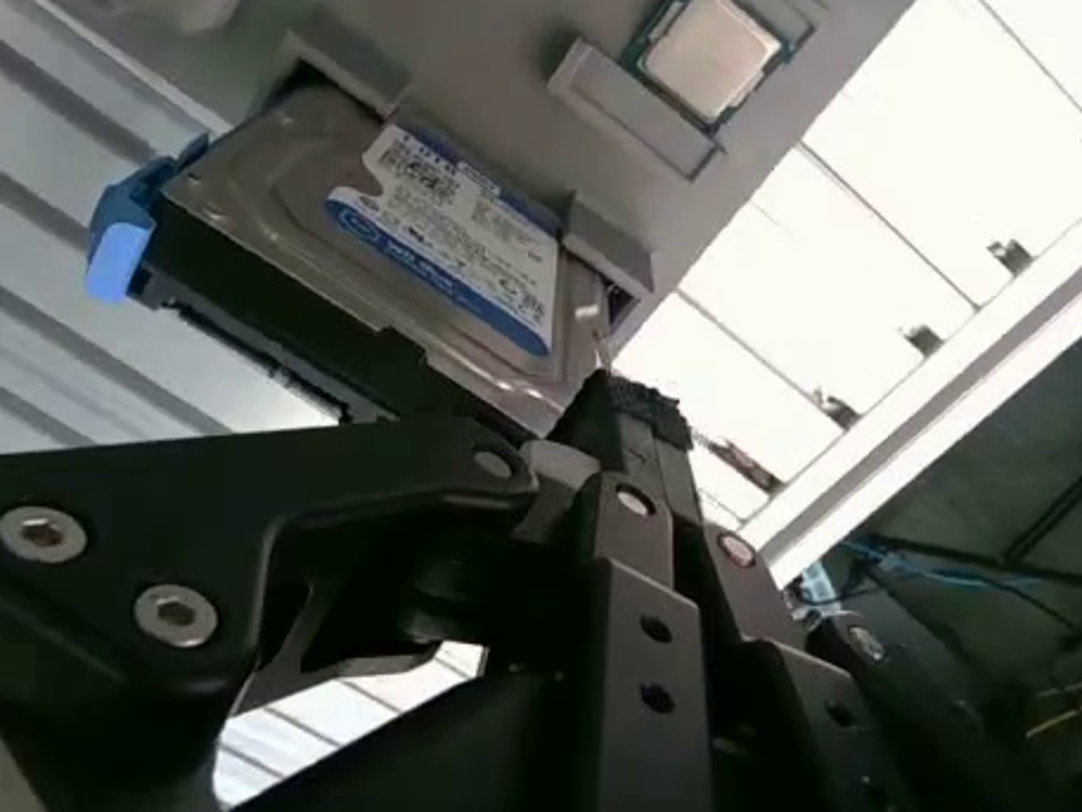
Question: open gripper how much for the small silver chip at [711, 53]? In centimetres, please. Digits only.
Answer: 3

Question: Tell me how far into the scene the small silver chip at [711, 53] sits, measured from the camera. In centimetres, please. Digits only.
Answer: 28

